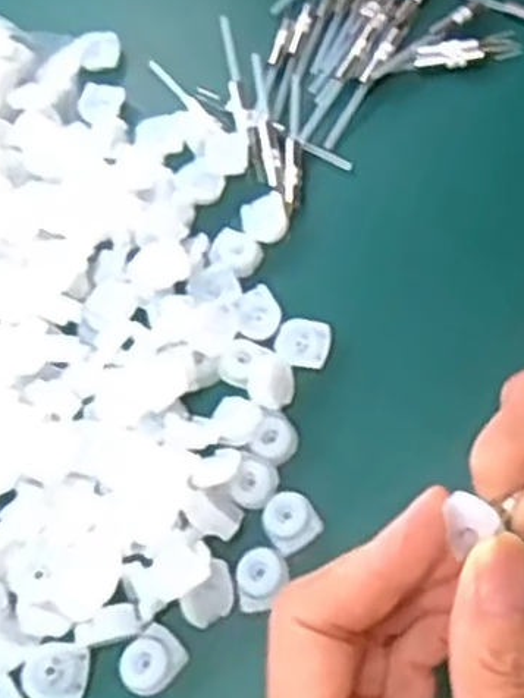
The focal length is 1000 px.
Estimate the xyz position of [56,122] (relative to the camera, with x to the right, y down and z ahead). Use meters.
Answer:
(-0.083, -0.093, 0.414)

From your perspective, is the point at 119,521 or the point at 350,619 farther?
the point at 119,521

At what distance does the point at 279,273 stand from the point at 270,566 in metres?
0.106

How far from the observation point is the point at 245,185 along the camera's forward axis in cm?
39.2

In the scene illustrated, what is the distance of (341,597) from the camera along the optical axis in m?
0.241

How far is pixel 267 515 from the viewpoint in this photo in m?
0.338

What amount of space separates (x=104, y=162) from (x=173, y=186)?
0.031 m

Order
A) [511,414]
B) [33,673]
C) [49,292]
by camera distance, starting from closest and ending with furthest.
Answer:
[511,414]
[33,673]
[49,292]

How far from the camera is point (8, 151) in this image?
0.407 meters

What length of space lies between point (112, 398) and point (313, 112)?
0.139 m

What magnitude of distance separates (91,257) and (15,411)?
0.209 ft

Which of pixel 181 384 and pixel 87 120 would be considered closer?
pixel 181 384

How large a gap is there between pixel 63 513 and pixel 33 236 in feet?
0.345

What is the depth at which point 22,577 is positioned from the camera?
0.339m

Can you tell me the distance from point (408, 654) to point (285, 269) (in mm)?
156

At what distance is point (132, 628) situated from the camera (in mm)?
331

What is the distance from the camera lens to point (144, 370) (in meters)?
0.359

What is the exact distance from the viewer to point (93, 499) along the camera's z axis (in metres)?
0.343

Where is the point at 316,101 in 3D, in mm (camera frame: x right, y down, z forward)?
(22, -102, 403)

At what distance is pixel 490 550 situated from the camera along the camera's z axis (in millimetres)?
235

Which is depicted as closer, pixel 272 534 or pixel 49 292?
pixel 272 534

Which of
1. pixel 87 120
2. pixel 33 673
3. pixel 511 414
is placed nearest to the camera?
pixel 511 414

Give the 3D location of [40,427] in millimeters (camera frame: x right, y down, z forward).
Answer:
(-71, 24, 351)
